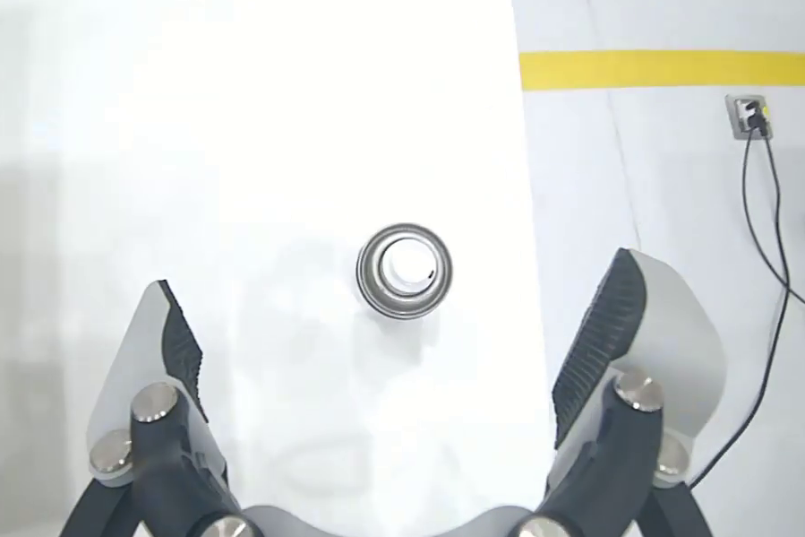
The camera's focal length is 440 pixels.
From this photo, how wide is the short metal cylinder at (406,287)? No need to be exact.
Answer:
about 4 centimetres
What's the depth to the short metal cylinder at (406,287)? No need to be exact.
Answer:
about 19 centimetres
